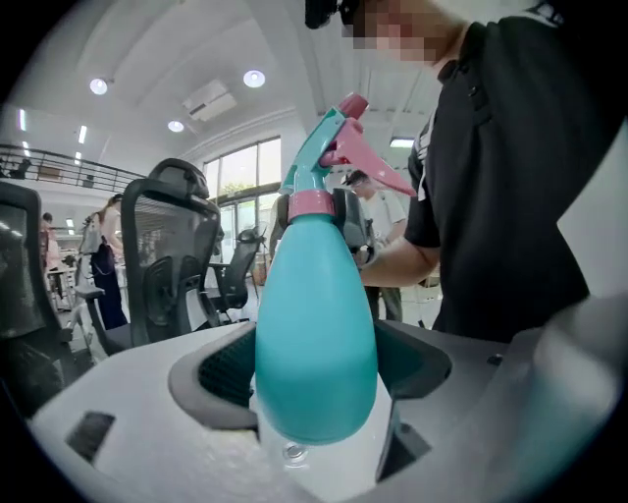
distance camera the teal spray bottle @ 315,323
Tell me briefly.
Somewhere near 7.8 centimetres.
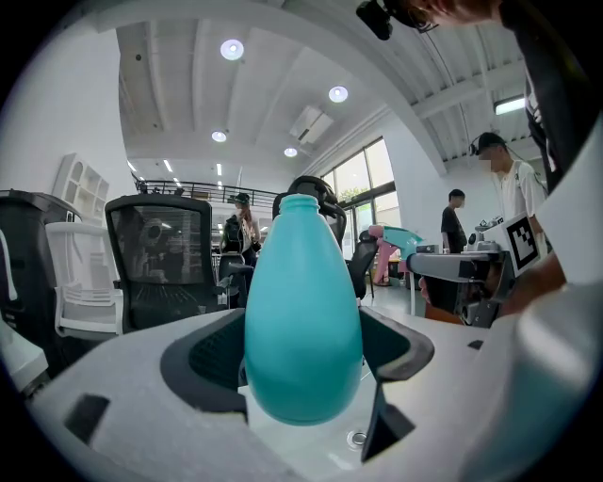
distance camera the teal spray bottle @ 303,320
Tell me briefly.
Somewhere near 7.5 centimetres.
